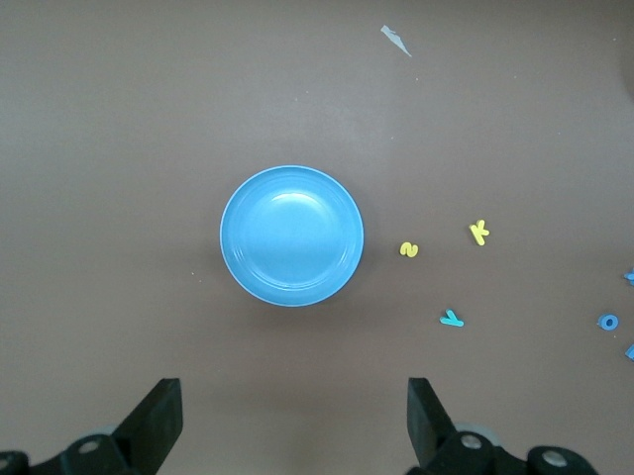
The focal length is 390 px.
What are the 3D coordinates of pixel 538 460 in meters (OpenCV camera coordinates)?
(0.055, 0.055, 0.095)

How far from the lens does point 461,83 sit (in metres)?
0.52

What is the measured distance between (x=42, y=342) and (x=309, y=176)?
477mm

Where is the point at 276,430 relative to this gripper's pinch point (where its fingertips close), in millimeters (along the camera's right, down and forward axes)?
(-58, 237, 439)

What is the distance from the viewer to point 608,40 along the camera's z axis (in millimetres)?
517

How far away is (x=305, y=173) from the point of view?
0.53m

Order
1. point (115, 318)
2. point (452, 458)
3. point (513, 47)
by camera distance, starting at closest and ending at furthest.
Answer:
point (452, 458) < point (513, 47) < point (115, 318)

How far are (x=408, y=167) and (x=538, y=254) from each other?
233 mm

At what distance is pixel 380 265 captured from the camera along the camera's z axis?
0.56 metres

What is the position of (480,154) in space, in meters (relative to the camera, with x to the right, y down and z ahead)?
(0.227, -0.123, 0.538)

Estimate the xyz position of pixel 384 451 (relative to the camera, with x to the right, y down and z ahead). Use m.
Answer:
(0.104, 0.336, 0.610)

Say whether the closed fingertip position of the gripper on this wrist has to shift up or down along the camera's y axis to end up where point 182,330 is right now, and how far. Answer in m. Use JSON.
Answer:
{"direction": "down", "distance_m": 0.071}

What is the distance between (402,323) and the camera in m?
0.58

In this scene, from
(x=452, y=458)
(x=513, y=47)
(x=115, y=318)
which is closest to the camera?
(x=452, y=458)

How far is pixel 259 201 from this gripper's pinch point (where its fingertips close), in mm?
400

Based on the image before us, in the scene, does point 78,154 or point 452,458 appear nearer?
point 452,458

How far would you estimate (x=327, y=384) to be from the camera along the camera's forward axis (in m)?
0.59

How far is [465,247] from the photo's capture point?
559 mm

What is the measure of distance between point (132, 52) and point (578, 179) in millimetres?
646

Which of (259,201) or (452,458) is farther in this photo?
(259,201)

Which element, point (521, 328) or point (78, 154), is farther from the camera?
point (521, 328)

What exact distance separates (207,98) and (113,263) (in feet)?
0.90

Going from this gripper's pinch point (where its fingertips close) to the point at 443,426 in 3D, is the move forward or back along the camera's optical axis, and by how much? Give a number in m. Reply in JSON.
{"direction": "back", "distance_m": 0.050}

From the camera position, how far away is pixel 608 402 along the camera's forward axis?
23.66 inches

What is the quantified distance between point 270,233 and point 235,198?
0.229 ft

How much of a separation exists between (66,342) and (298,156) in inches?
17.69

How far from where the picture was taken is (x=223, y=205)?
0.55 metres
